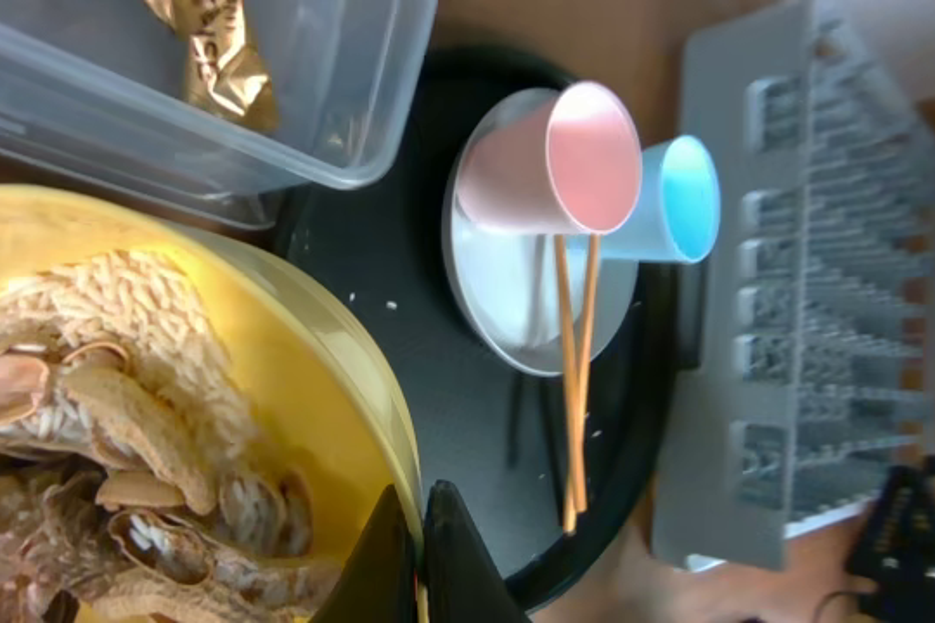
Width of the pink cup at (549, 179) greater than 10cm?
No
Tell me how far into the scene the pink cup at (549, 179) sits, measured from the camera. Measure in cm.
26.8cm
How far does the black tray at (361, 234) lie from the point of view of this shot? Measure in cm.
30.5cm
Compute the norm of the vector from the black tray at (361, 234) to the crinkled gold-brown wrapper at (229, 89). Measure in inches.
3.9in
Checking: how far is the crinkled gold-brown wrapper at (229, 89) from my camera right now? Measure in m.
0.235m
